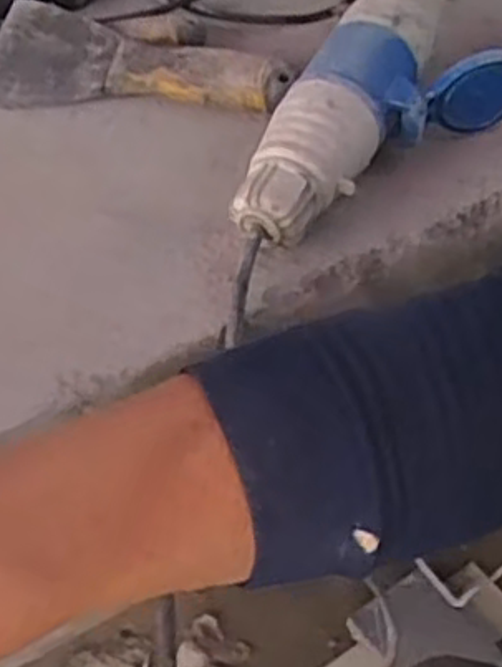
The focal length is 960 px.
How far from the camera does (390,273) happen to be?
0.419m

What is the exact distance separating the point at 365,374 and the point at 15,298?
0.674ft

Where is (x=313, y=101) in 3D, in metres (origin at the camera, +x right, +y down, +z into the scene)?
(0.028, -0.103, 0.423)

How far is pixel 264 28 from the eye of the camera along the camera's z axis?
0.574 meters

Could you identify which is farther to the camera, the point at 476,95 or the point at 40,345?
the point at 476,95

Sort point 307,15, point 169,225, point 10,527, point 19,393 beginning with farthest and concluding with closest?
point 307,15 → point 169,225 → point 19,393 → point 10,527

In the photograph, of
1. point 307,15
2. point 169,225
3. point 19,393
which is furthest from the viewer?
point 307,15

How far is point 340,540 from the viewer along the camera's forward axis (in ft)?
0.881

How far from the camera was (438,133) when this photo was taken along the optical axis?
1.534 ft

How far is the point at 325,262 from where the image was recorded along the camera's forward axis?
0.415 metres

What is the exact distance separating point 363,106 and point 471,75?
5.5 cm

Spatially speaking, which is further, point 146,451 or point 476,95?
point 476,95

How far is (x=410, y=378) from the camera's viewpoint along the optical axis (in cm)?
27.0

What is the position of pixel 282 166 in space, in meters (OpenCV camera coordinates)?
(0.014, -0.071, 0.407)

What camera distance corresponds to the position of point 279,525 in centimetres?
26.0

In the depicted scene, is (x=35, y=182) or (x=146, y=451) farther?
(x=35, y=182)

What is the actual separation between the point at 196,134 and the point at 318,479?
28.3cm

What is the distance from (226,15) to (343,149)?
19.6 centimetres

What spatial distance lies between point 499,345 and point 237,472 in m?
0.085

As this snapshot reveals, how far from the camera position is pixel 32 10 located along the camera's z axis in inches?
21.93

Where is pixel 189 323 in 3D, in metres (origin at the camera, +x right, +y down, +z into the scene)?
(-0.025, -0.004, 0.399)

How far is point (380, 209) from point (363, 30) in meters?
0.089

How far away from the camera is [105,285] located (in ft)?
1.384
